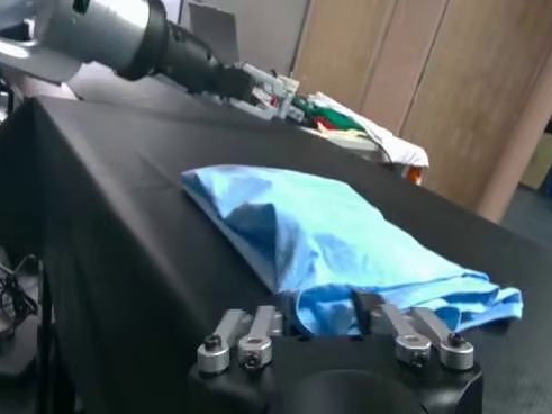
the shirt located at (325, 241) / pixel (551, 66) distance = 176.6cm.
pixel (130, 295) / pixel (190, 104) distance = 64.1cm.
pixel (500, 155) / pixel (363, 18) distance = 116.9cm.
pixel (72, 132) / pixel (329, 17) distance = 222.6cm.
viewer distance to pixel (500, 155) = 179.1cm.
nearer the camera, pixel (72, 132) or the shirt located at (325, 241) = The shirt located at (325, 241).
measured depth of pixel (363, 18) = 222.5cm.
